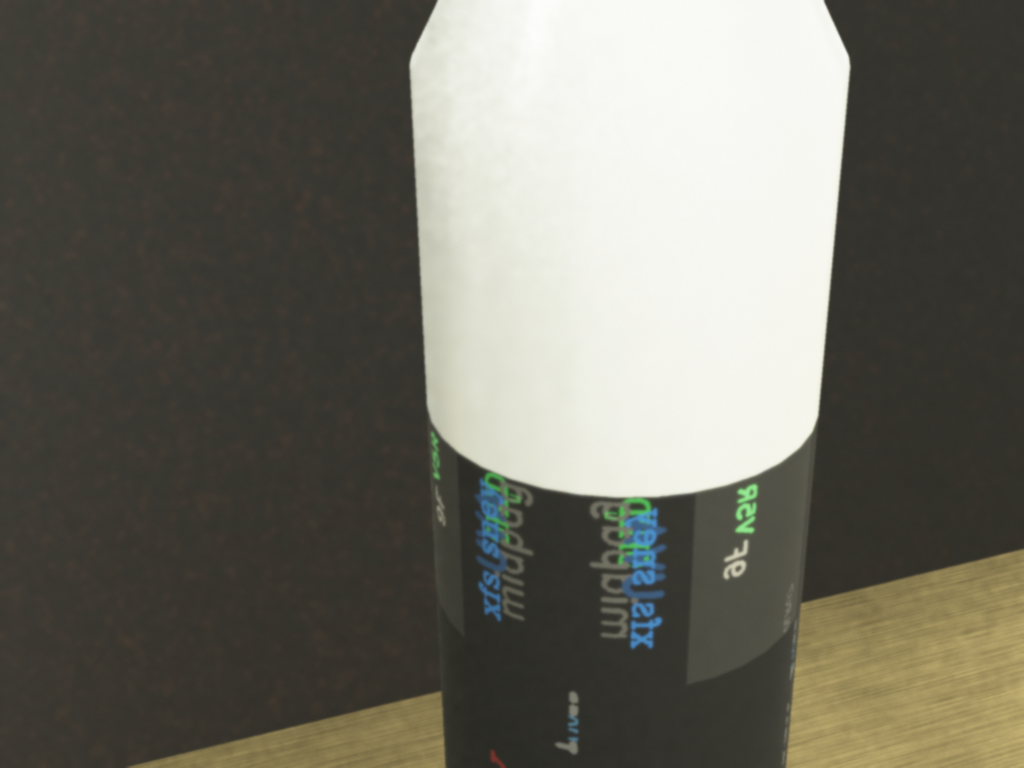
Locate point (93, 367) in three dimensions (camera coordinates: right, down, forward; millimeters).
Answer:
(-217, -9, 748)

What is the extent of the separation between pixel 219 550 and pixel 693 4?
62.2 cm

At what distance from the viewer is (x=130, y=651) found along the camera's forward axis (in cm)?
83.0

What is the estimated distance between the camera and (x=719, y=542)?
29.8 cm

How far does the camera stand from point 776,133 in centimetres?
26.2

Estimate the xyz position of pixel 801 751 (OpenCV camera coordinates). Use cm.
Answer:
(9.0, 11.4, 44.7)

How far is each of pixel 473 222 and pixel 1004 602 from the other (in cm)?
31.9

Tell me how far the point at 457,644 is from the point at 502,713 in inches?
0.75

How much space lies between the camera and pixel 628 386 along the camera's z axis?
0.277 meters

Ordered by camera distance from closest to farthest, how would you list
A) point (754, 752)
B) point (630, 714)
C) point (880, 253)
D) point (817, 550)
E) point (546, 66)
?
point (546, 66) → point (630, 714) → point (754, 752) → point (880, 253) → point (817, 550)

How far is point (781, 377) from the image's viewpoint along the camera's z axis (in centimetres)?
28.9

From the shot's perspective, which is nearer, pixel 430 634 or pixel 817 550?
pixel 430 634

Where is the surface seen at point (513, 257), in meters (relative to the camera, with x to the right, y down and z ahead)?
(0.000, -0.024, 0.272)

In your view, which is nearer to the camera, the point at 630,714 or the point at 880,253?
the point at 630,714

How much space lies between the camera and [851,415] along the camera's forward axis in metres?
0.939

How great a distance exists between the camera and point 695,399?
0.280m

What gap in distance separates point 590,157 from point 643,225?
16 mm

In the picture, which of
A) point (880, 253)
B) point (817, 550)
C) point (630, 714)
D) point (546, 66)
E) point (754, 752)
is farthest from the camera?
point (817, 550)

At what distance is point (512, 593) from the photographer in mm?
309

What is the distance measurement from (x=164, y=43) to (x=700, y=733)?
1.596 feet

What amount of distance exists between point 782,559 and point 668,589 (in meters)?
0.031

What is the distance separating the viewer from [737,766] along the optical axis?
0.332m

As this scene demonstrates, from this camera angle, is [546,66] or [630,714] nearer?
[546,66]
